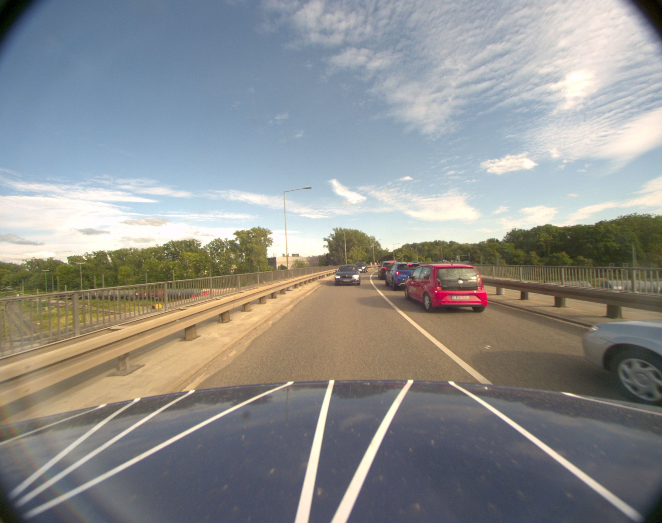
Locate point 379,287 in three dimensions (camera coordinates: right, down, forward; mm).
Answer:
(3056, 1523, 14949)

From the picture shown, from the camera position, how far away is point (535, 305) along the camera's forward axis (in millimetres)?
7823

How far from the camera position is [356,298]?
10754 millimetres

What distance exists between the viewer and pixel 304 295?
11.9 meters

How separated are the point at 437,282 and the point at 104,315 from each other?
8.55m

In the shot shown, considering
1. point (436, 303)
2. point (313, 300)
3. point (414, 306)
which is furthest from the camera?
point (313, 300)

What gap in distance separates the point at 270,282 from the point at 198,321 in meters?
12.6

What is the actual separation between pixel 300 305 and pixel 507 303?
300 inches

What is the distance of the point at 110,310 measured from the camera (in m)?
5.70

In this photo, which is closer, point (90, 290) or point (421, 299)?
point (421, 299)

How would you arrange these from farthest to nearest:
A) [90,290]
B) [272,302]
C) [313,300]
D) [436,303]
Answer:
[90,290] > [313,300] > [272,302] > [436,303]

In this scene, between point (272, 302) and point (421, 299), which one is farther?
point (272, 302)

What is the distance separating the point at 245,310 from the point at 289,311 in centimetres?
166

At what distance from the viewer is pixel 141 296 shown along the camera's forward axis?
6538 mm

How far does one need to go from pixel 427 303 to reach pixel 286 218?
1748 cm

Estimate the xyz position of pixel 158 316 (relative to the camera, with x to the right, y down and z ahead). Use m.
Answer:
(-5.31, 1.58, 7.10)

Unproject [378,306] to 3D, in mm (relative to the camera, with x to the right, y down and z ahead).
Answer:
(1725, 1592, 8767)

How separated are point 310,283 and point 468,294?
40.4ft

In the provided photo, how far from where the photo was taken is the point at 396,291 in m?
12.3

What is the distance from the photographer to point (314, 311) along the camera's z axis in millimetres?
8027

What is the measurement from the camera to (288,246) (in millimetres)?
22001

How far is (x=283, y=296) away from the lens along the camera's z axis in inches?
430

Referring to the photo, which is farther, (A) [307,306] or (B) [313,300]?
(B) [313,300]
